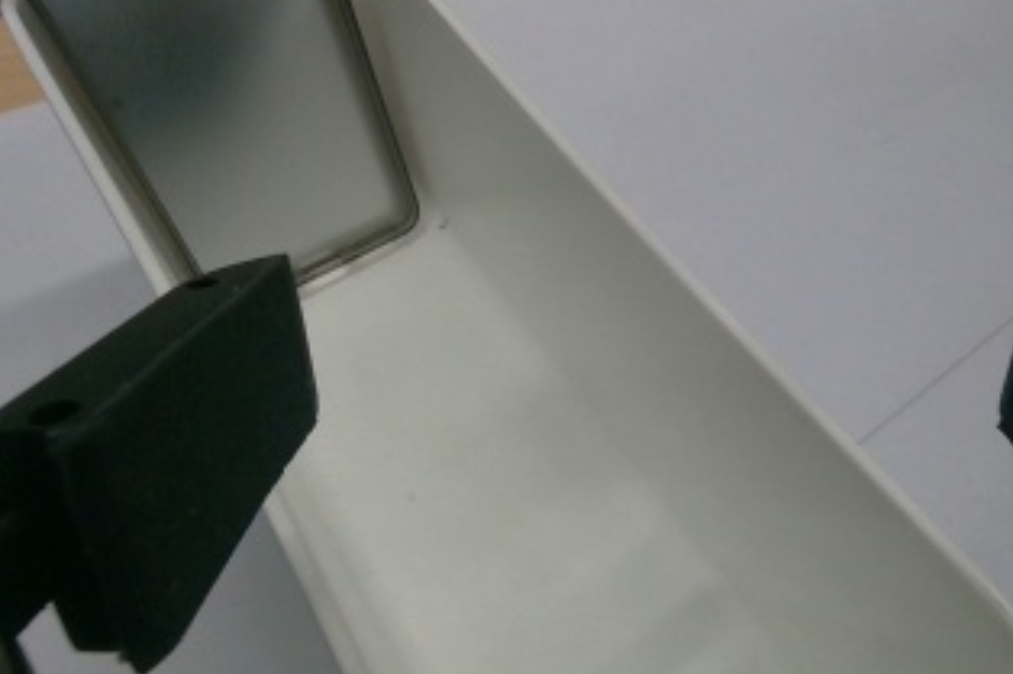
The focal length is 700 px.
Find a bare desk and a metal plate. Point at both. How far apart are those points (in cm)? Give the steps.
Bare desk: pixel (927, 162), depth ≈ 32.7 cm
Metal plate: pixel (233, 101), depth ≈ 21.5 cm
Offset across the image ≈ 26.4 cm
Depth offset = 32.7 − 21.5 = 11.2 cm
Straight-line distance = √(offset across the image² + depth offset²) = √(26.4² + 11.2²) = 28.7 cm
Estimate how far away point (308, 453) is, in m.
0.216
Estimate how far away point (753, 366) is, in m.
0.147
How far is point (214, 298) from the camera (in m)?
0.075
